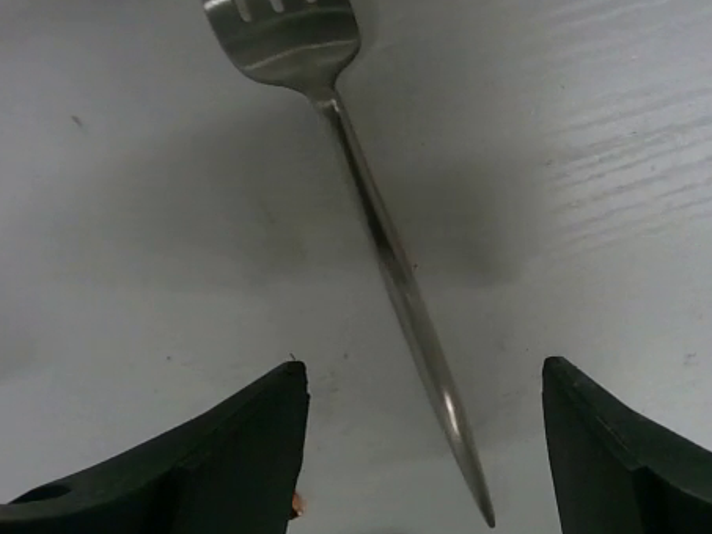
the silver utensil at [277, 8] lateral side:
Left
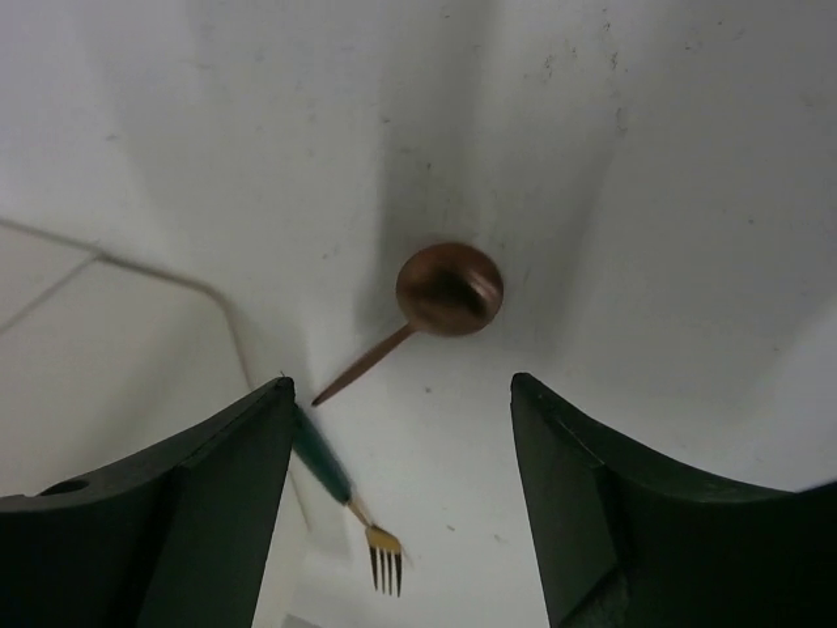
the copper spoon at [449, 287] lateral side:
Right
